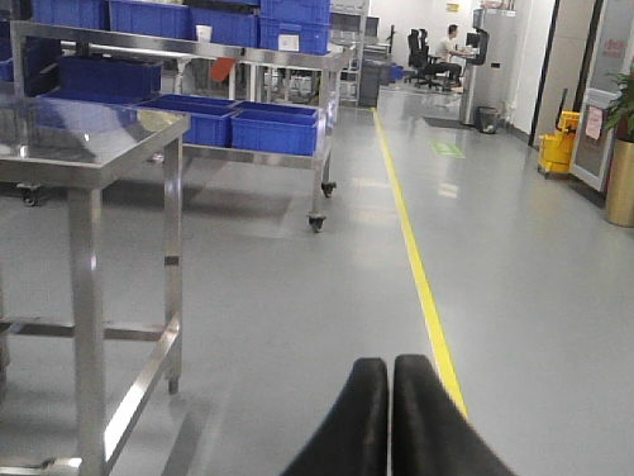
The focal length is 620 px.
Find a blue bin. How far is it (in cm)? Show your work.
Position in the image: (130, 17)
Edges: (110, 14), (190, 23)
Apparent size = √((190 - 110)² + (23 - 14)²) = 81 px
Physical size ≈ 35.3 cm
Depth = focal length × physical size / apparent size = 620 × 35.3 / 81 = 270.2 cm
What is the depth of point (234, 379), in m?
1.831
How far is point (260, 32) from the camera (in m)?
3.010
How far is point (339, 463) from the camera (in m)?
0.079
